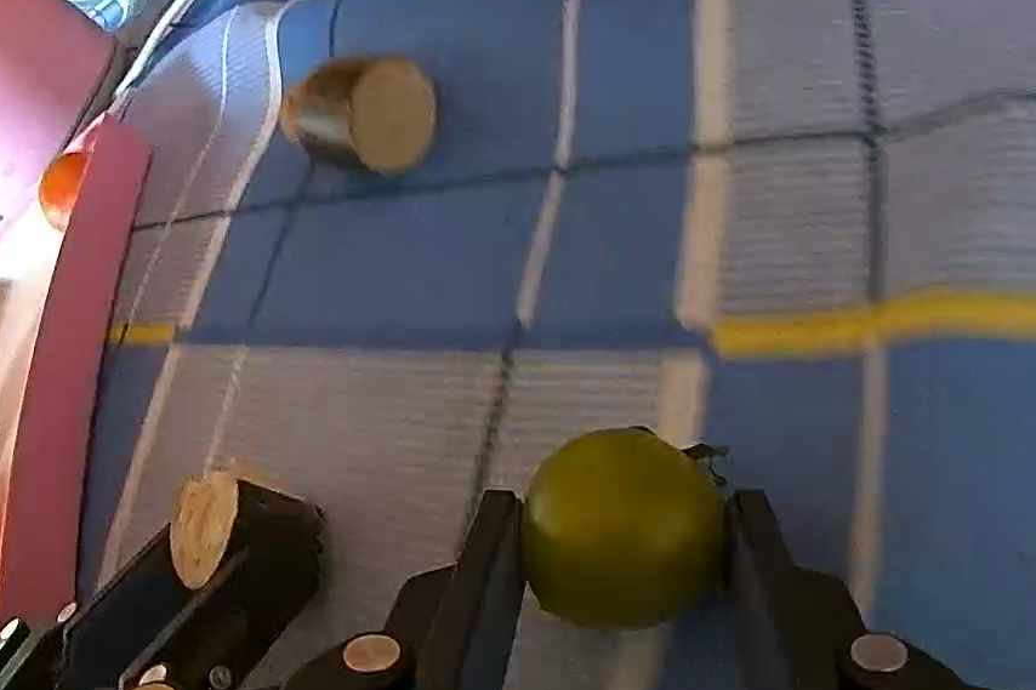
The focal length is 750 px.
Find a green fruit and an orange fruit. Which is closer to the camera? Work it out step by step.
Green fruit: pixel (621, 513), depth ~ 10.6 cm
Orange fruit: pixel (62, 180), depth ~ 25.1 cm
Depths: 10.6 < 25.1
Answer: green fruit
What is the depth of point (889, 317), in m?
0.131
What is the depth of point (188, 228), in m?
0.242
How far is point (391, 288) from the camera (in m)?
0.186
